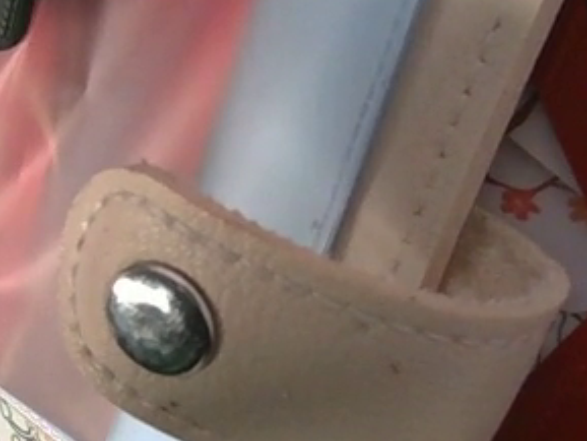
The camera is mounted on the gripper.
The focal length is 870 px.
Between pixel [21, 362] and pixel [289, 3], which is further from where the shot was taken?

Pixel [21, 362] is the farther one.

What distance is pixel [462, 346] from the camera at? [centimetres]

Maybe 7.0 cm.

what depth is pixel [21, 385] at
[centimetres]

About 11.7 cm.

How far away does pixel [581, 76] sit from the point where this was shot? [centimetres]

Around 7.8 cm.

What's the z-distance of pixel [476, 167] from the camera? [centimetres]

Maybe 7.9 cm.

Find the distance between pixel [86, 118] and the camera. [centimetres]

Its depth is about 10.3 cm.

Estimate how far pixel [476, 167] lies from pixel [21, 385] in the physical scene. [centimetres]

Approximately 7.1 cm.

